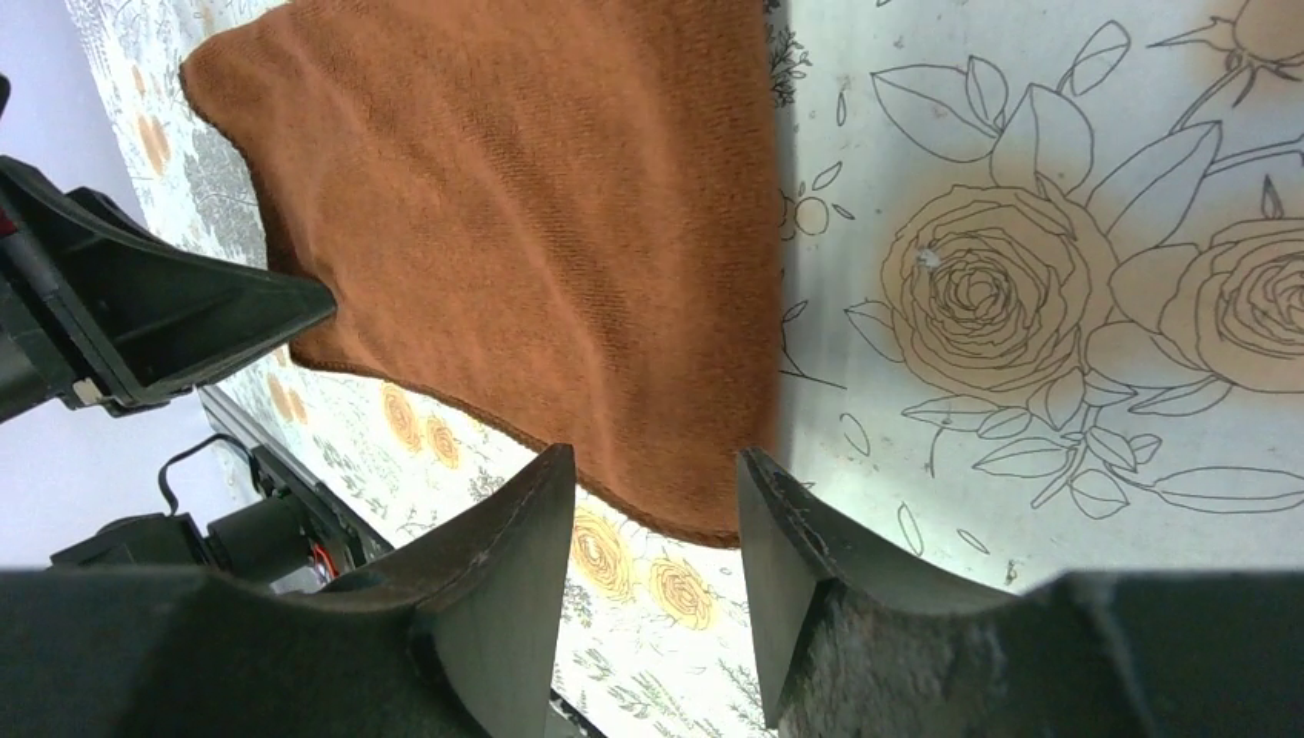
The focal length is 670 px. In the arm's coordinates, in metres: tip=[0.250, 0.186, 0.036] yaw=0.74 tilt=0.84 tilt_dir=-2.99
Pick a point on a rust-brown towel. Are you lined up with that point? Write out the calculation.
Rust-brown towel: at (509, 149)
Where the gripper would land if it went straight down: (728, 411)
Error right in the picture ~ -0.078 m
Error up in the picture ~ 0.056 m
Picture right, in the arm's axes = (cos(yaw), sin(yaw)) = (cos(0.74), sin(0.74)) = (0.738, 0.674)
Picture up, in the arm's axes = (-sin(yaw), cos(yaw)) = (-0.674, 0.738)
Move = error right * picture right + error up * picture up = -0.078 * (0.738, 0.674) + 0.056 * (-0.674, 0.738) = (-0.095, -0.011) m
New position = tip + move = (0.250, 0.186) + (-0.095, -0.011) = (0.155, 0.175) m
Distance to move = sqrt((-0.095)**2 + (-0.011)**2) = 0.096 m
Lined up (within 0.02 m)? 0.096 >= 0.02, so no
